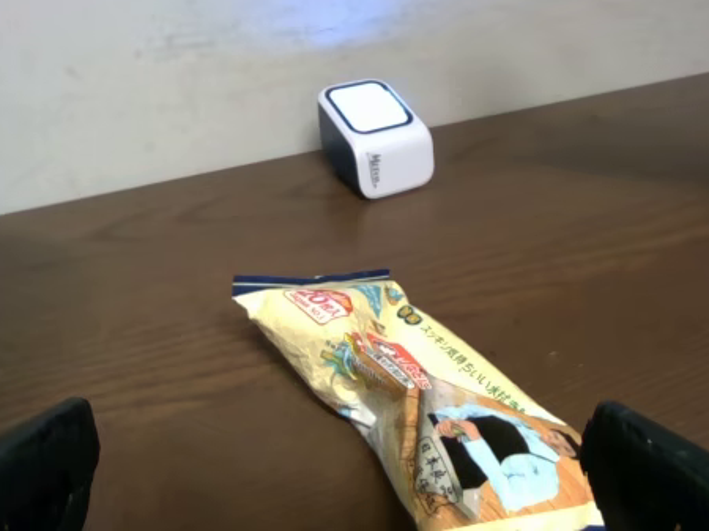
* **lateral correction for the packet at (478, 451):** Right by 0.057 m
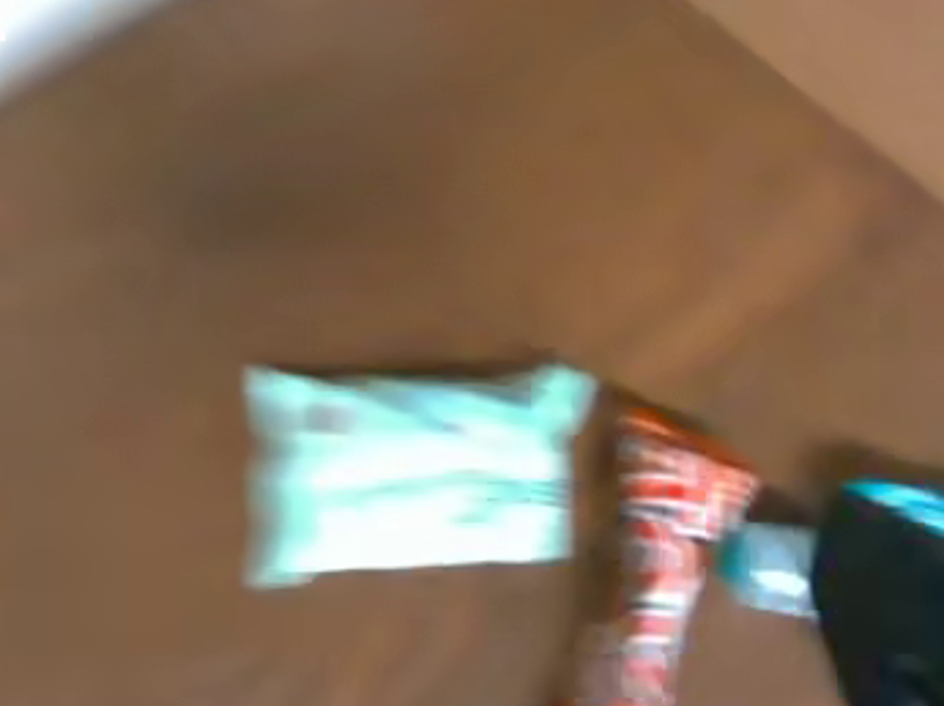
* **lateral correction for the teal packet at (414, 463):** Right by 0.026 m
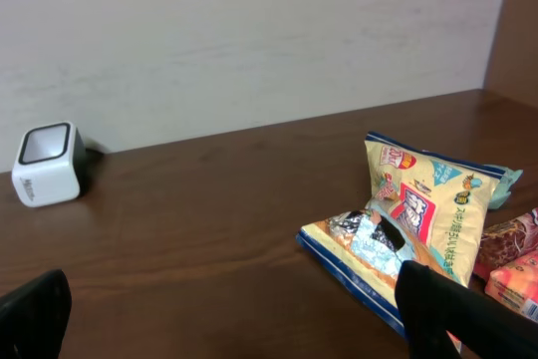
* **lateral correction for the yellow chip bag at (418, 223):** Right by 0.183 m
